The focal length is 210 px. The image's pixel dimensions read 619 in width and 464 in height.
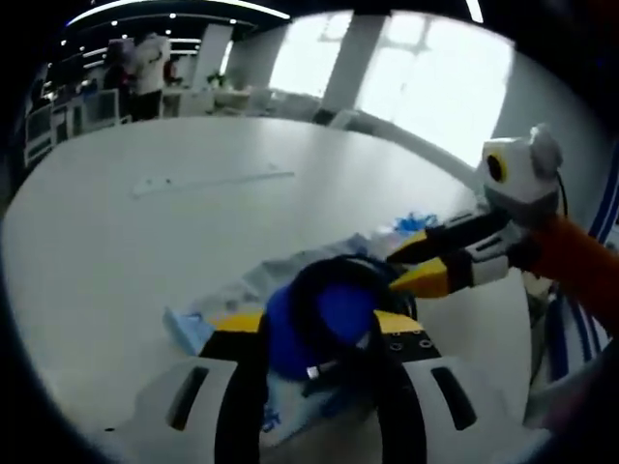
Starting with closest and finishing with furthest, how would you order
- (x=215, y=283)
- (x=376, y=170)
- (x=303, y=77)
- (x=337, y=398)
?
(x=337, y=398) → (x=215, y=283) → (x=376, y=170) → (x=303, y=77)

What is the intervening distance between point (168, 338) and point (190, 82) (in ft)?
18.35

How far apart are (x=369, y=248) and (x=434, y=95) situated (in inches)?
95.78

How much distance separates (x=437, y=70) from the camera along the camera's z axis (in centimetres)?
151.2

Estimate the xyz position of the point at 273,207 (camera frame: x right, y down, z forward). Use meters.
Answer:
(-0.059, -0.025, 0.270)

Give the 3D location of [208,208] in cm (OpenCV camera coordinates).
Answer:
(-13.4, -2.2, 22.6)

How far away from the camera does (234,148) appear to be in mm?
417

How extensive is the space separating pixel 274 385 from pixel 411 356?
0.283ft

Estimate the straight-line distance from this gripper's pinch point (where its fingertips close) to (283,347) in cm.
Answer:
3.7

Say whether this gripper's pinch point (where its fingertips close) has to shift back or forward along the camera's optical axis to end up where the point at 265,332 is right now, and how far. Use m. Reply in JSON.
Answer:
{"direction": "back", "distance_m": 0.026}

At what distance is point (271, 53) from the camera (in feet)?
10.54

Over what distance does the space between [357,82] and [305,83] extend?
1.10 meters

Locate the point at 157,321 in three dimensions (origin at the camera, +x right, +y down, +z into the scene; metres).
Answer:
(-0.118, 0.070, 0.104)

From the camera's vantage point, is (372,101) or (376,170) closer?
(376,170)

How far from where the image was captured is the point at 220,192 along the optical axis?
0.26 meters

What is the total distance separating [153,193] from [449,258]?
339 mm

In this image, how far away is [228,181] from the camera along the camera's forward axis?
29.2 centimetres

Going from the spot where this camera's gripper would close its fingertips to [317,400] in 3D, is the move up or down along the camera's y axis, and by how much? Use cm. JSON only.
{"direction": "down", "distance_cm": 5.8}

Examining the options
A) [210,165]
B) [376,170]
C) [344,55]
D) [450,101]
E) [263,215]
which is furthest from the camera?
[344,55]

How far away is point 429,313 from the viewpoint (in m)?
0.19

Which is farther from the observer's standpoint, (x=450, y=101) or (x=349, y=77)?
(x=349, y=77)

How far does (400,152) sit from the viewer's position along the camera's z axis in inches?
49.19

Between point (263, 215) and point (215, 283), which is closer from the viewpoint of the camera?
point (215, 283)

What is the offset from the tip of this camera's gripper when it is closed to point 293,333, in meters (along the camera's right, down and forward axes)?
(-0.014, 0.023, 0.002)

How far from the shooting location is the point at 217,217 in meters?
0.22

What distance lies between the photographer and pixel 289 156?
46.4 centimetres

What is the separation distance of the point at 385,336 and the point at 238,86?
605.4 cm
